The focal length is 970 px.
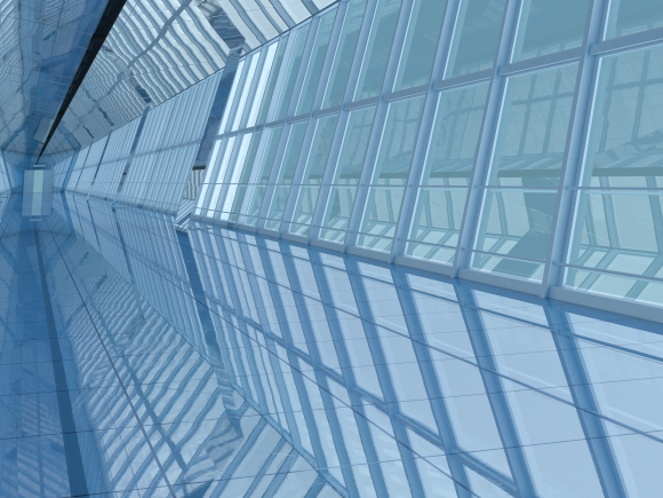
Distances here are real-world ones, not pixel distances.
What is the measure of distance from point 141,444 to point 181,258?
33.4ft

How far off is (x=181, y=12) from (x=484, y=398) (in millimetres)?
11924

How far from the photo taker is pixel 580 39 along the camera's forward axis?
3829cm

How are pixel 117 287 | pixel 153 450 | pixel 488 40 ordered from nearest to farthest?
1. pixel 153 450
2. pixel 117 287
3. pixel 488 40

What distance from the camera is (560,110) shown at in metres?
36.9

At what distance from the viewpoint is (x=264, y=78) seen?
76.2 ft

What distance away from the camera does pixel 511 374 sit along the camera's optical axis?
602cm

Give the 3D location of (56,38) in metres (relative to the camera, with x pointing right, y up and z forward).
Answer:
(-5.20, 3.77, 18.13)

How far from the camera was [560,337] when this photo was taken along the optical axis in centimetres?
725

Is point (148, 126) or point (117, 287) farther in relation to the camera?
point (148, 126)

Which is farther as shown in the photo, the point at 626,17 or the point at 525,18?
the point at 626,17

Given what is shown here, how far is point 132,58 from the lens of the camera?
2214cm

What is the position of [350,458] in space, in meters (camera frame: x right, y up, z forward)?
(0.08, -0.78, 4.44)

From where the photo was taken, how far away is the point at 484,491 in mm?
3981

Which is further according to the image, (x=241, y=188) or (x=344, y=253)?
(x=241, y=188)

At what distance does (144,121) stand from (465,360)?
36280 mm

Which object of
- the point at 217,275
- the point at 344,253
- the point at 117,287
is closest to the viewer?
the point at 117,287

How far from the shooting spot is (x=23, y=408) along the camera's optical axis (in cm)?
549

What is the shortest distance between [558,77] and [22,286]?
29.2m

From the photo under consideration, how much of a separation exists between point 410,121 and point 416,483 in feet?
95.6

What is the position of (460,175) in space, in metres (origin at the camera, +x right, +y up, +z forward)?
(4.25, 2.33, 33.24)

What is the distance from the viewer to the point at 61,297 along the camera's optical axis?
33.8 ft

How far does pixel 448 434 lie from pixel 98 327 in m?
4.12
